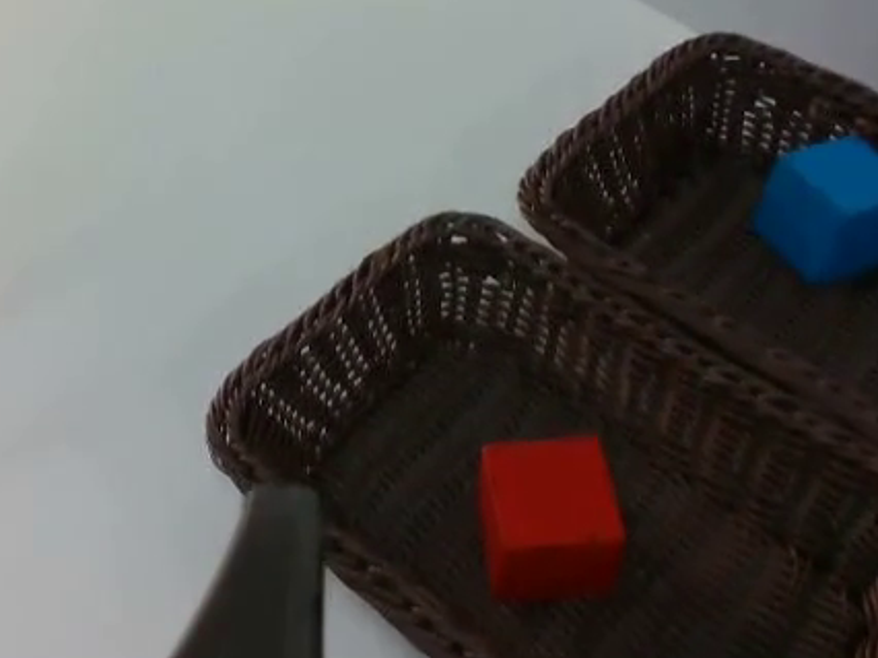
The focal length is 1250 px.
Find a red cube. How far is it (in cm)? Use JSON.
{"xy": [551, 518], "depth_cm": 51.2}
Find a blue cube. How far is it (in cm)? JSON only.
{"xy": [839, 209], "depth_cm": 60.7}
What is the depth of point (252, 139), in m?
0.780
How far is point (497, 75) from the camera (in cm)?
80.5
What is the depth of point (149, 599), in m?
0.570
